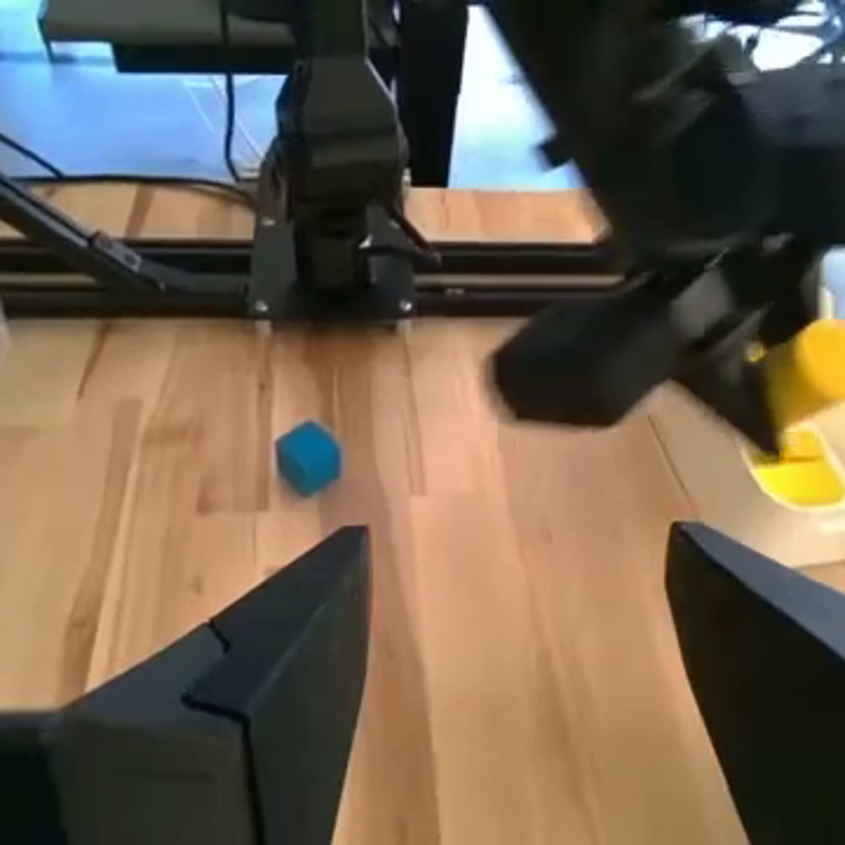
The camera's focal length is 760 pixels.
> Could you tell me the width of the blue block near (308, 454)?
[a] 3.9cm [b] 5.5cm
a
